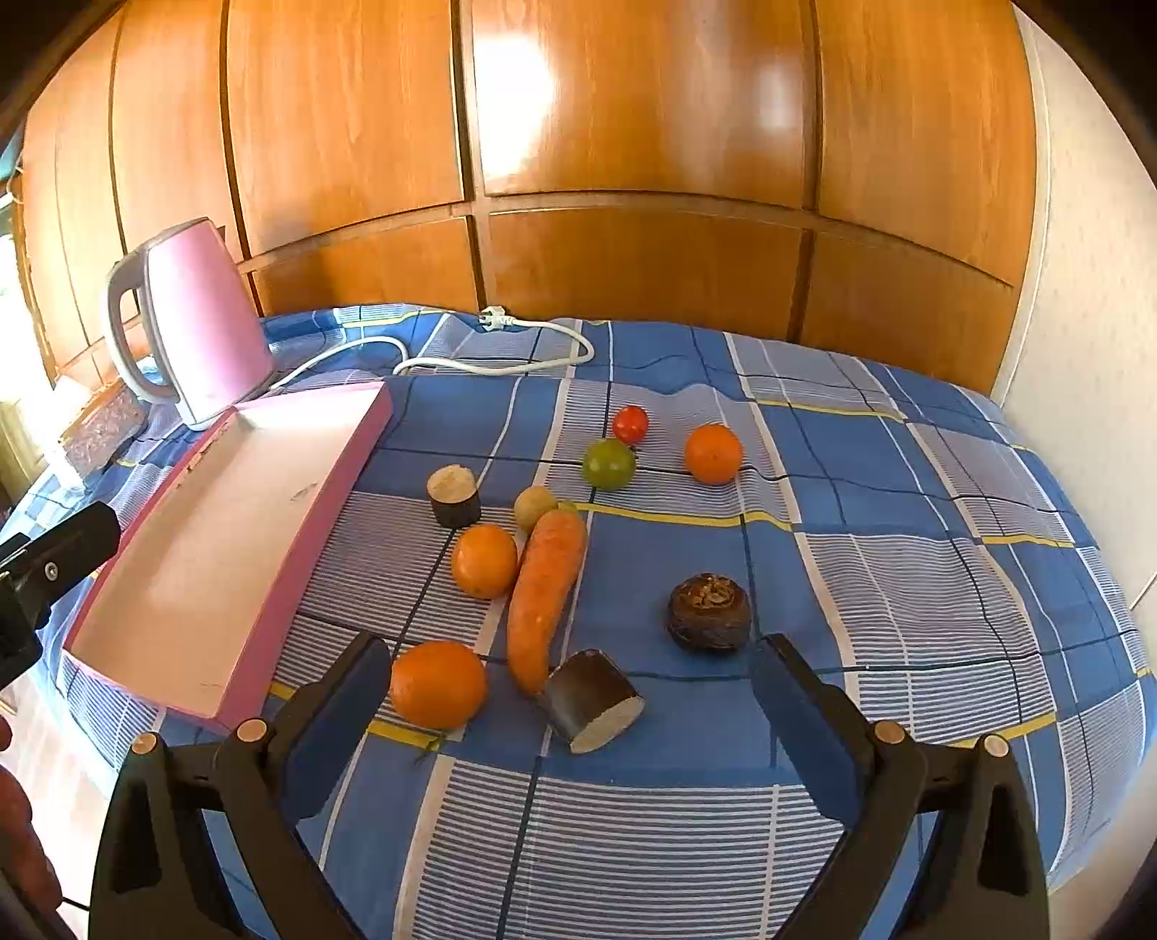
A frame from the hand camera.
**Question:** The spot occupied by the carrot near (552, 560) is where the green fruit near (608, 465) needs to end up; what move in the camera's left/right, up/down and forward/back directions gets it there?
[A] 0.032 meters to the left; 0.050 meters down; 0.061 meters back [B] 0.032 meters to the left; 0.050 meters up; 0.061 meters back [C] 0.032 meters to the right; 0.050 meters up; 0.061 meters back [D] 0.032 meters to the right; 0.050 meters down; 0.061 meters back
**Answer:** A

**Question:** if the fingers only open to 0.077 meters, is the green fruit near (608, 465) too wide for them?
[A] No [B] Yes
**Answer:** A

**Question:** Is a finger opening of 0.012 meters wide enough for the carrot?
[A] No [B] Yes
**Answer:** A

